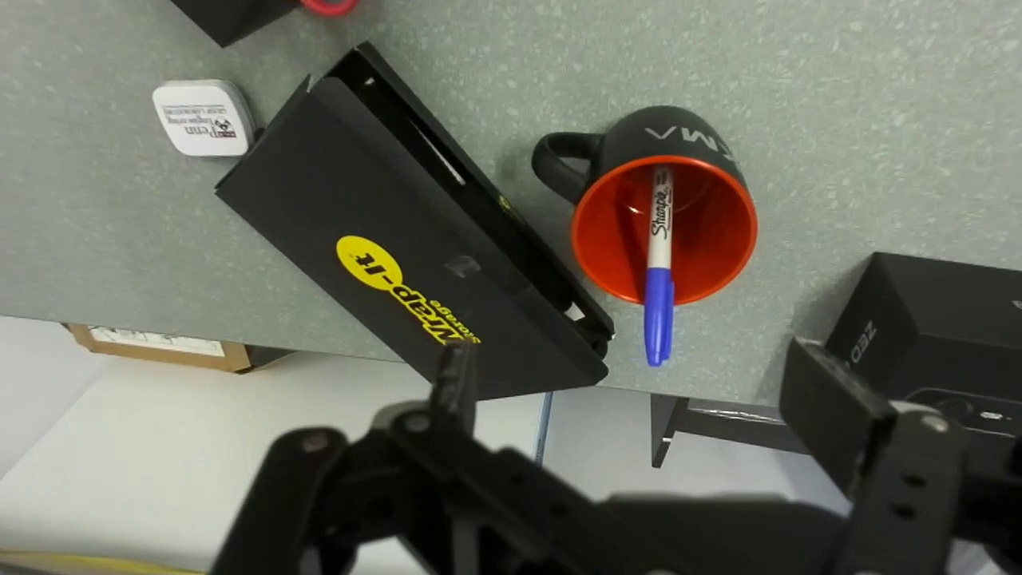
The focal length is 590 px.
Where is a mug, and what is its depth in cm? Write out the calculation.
Pixel: (661, 136)
Edges: (571, 242), (736, 162)
Apparent span = √((736 − 571)² + (242 − 162)²) = 183 px
Actual span ≈ 8.7 cm
Distance = focal length × actual span / apparent span = 590 × 8.7 / 183 = 28.0 cm
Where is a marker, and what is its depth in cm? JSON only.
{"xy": [658, 302], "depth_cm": 30.5}
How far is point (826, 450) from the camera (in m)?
0.138
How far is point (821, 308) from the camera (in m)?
0.398
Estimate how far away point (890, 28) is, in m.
0.292
